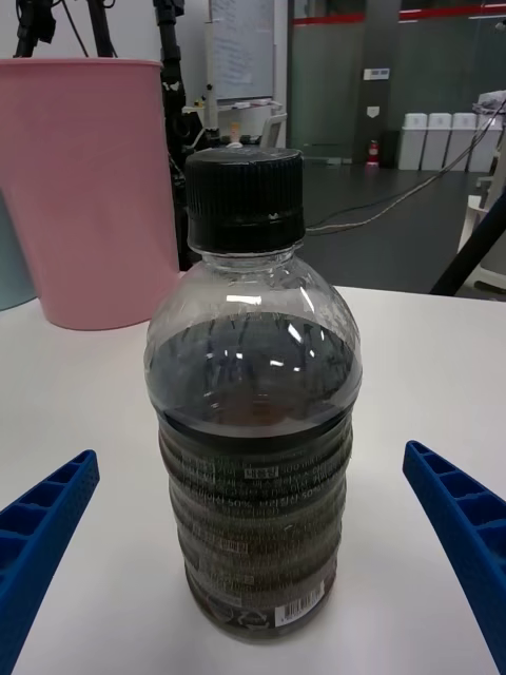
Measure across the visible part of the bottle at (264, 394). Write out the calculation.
True size: about 6.1 cm
Opposite edges: (149, 394), (357, 394)
Size in the image = 357 - 149 = 208 px
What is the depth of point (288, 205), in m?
0.102
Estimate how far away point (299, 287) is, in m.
0.112
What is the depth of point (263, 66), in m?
3.978
